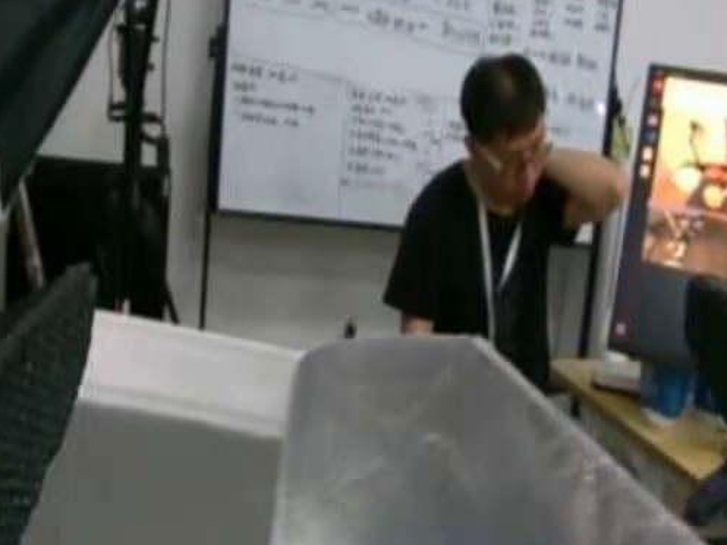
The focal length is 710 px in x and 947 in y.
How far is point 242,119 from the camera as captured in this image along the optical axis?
7.832ft

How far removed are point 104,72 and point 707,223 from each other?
6.545ft

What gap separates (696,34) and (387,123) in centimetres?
131.6

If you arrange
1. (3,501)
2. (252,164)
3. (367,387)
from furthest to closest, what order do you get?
1. (252,164)
2. (367,387)
3. (3,501)

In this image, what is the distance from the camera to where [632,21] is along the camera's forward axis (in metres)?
2.80

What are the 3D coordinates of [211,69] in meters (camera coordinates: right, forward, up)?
(-0.531, 2.460, 0.530)

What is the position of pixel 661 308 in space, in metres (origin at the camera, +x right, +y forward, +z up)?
(0.495, 1.210, -0.045)

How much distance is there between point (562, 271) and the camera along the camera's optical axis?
9.262 feet

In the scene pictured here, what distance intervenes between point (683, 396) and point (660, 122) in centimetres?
36.7

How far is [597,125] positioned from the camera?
279.2 cm

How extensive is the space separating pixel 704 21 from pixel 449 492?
2959mm

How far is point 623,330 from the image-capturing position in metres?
1.23

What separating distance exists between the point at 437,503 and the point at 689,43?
291.3cm

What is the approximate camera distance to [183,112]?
2455 mm

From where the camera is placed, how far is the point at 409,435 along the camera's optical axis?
1.164 ft

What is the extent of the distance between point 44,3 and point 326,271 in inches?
68.00

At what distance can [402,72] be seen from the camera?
2533mm

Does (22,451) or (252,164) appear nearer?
(22,451)

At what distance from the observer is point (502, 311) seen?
1767 millimetres

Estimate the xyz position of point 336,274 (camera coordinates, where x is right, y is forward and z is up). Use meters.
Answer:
(-0.107, 2.759, -0.009)

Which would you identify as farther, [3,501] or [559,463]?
[559,463]

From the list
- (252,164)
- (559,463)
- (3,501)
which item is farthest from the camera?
(252,164)

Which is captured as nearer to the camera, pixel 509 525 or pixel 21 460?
pixel 21 460
